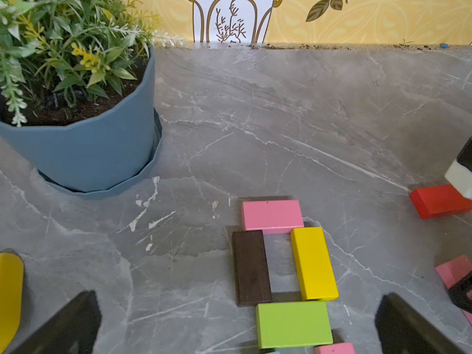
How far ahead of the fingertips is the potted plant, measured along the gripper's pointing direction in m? about 0.113 m
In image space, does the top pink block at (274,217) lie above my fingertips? yes
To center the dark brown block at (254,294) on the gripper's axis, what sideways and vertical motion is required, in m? 0.019 m right and 0.130 m down
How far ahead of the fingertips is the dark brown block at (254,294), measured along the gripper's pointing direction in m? about 0.103 m
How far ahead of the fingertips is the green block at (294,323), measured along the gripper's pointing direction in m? about 0.086 m
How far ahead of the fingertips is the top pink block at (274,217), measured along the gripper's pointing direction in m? about 0.164 m
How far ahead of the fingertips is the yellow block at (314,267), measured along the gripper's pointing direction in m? about 0.125 m
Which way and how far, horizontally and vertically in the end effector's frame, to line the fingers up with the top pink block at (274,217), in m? 0.042 m right and 0.102 m down
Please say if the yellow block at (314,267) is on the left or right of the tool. right
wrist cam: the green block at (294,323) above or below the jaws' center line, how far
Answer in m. 0.142 m down
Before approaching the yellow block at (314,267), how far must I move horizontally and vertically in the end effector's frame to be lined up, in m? 0.075 m right and 0.124 m down
